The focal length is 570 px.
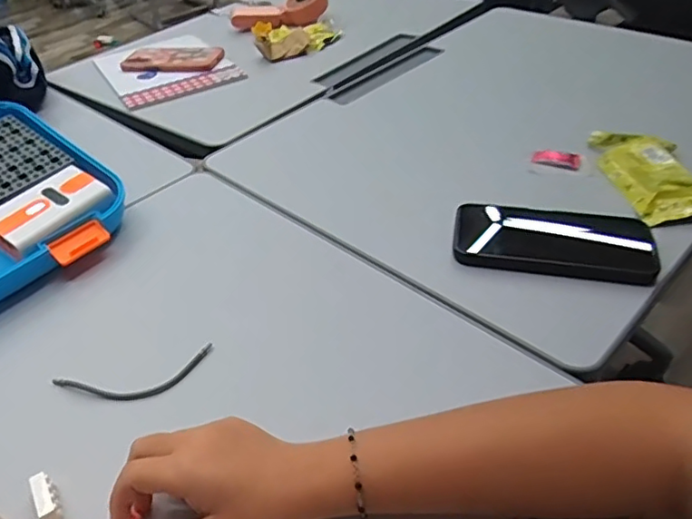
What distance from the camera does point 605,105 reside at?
1.21 meters

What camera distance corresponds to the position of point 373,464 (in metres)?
0.34

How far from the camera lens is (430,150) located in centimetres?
72.5

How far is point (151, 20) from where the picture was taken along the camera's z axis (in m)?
2.61

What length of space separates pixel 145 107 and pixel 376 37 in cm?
60.5

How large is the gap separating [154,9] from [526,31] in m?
2.11

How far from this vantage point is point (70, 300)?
1.731 feet

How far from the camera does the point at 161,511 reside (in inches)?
14.25

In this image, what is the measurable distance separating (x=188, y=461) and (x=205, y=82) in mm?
666

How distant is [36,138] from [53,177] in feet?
0.28

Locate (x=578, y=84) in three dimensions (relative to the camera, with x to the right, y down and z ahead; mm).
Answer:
(457, -346, 1179)

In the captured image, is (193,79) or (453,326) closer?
(453,326)

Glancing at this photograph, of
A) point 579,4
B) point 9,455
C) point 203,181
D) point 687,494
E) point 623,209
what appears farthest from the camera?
point 579,4

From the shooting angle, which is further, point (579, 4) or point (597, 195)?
point (579, 4)

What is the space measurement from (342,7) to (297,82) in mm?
426

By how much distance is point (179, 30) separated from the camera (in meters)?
1.03

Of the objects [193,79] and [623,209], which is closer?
[623,209]

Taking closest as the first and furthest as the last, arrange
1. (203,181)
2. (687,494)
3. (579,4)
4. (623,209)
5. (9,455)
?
(687,494) < (9,455) < (623,209) < (203,181) < (579,4)

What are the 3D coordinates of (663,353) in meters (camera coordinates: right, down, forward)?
(0.596, 0.178, 1.140)

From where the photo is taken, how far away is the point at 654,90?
111.9 cm

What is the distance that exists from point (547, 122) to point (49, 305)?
3.823 feet

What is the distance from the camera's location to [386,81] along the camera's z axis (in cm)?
82.4

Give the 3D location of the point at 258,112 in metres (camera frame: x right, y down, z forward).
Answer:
(-0.131, -0.217, 0.833)
